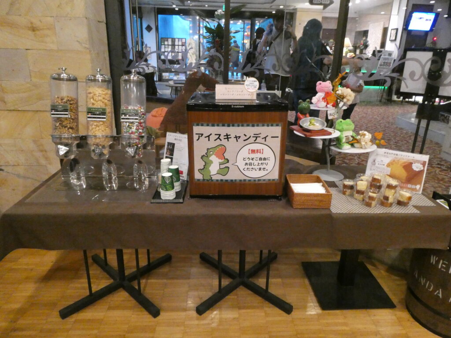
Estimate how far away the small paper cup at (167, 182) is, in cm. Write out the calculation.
Endpoints: (167, 172), (167, 191)
Real size: about 9.6 cm
Apparent size = 191 - 172 = 19 px
Focal length: about 310 px
Depth = focal length * real size / apparent size = 310 * 9.6 / 19 = 156.6 cm
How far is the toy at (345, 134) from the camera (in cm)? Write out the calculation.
Endpoints: (345, 119), (345, 149)
Real size: about 16.5 cm
Apparent size = 149 - 119 = 30 px
Depth = focal length * real size / apparent size = 310 * 16.5 / 30 = 170.5 cm
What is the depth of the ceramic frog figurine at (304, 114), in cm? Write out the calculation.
Endpoints: (301, 100), (298, 125)
Real size: about 14.6 cm
Apparent size = sqrt((301 - 298)^2 + (125 - 100)^2) = 25 px
Depth = focal length * real size / apparent size = 310 * 14.6 / 25 = 181.0 cm
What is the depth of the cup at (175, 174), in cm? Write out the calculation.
Endpoints: (172, 165), (175, 182)
Real size: about 9.4 cm
Apparent size = sqrt((175 - 172)^2 + (182 - 165)^2) = 17 px
Depth = focal length * real size / apparent size = 310 * 9.4 / 17 = 171.4 cm
